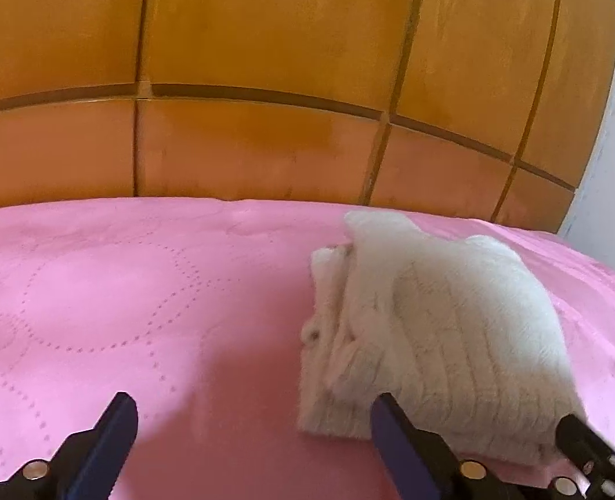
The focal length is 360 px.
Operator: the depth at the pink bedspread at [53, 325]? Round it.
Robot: Around 22 centimeters.
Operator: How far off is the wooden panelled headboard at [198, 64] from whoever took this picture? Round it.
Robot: Around 44 centimeters.
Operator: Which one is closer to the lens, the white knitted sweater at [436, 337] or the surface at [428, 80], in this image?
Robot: The white knitted sweater at [436, 337].
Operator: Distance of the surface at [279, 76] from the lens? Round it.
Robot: Around 50 centimeters.
